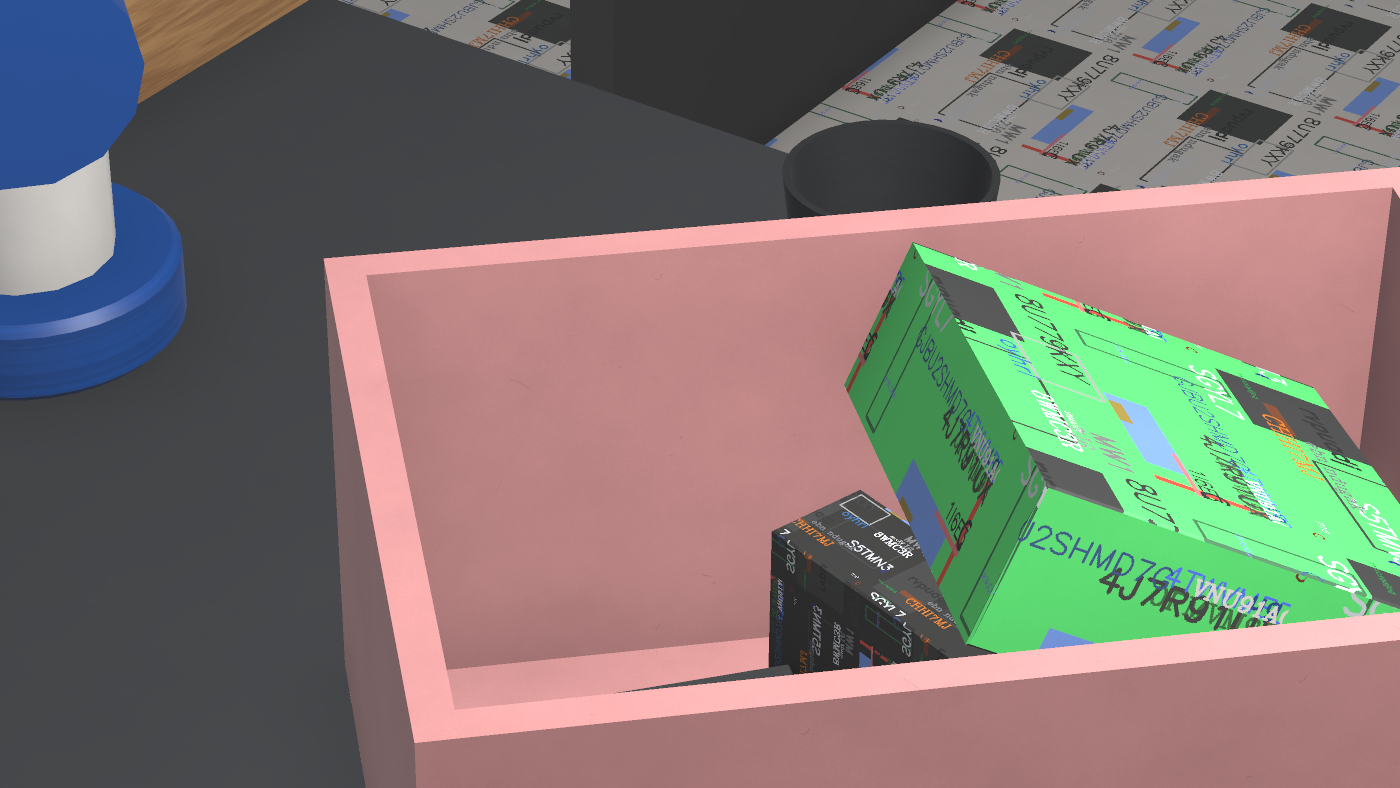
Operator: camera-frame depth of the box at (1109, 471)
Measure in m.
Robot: approx. 1.16 m
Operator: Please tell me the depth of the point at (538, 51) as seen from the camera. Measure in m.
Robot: approx. 3.65 m
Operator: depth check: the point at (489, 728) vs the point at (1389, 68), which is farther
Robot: the point at (1389, 68)
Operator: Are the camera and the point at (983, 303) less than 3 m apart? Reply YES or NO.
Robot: YES
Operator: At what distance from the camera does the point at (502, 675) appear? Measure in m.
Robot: approx. 1.36 m
